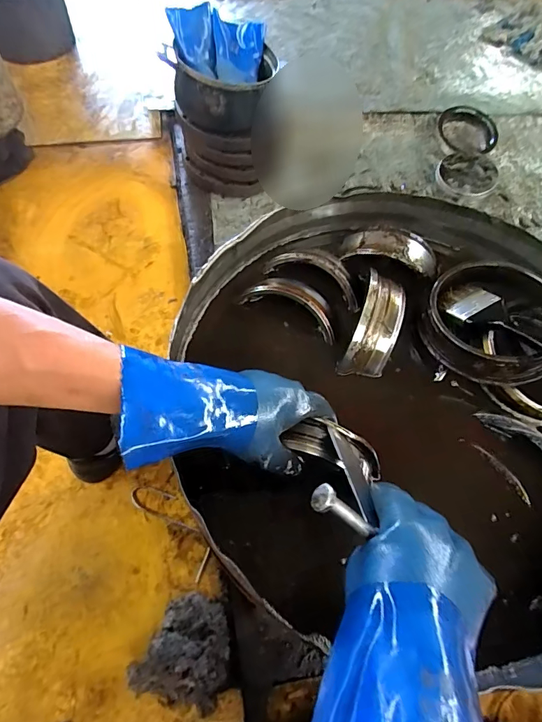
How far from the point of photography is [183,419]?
348mm

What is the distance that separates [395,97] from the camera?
4.432ft

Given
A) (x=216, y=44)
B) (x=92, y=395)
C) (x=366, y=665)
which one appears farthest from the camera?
(x=216, y=44)

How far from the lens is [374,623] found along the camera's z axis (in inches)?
10.00

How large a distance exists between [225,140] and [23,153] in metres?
0.607

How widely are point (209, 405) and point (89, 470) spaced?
51.0cm

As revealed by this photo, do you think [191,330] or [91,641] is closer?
[191,330]

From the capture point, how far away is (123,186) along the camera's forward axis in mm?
1142

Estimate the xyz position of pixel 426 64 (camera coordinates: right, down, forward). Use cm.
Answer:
(52.3, -99.7, 142.4)

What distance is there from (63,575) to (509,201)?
4.429 feet

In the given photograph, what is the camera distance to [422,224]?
2.045 feet

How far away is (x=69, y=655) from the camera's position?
0.683 m

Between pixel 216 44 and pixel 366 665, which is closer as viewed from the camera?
pixel 366 665

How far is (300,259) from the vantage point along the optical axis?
0.583m

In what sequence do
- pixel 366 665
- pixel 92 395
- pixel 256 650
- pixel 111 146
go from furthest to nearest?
pixel 111 146 > pixel 256 650 > pixel 92 395 > pixel 366 665

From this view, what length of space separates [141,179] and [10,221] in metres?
0.349

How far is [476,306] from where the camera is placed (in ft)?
1.768

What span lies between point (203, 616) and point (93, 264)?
80.7cm

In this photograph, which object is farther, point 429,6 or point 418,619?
point 429,6

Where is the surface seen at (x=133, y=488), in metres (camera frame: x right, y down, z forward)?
(-0.260, 0.241, 0.799)

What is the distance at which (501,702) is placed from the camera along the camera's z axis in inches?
27.19

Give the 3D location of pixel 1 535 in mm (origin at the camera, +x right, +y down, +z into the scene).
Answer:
(-479, 309, 751)

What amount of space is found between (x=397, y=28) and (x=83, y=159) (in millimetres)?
1211
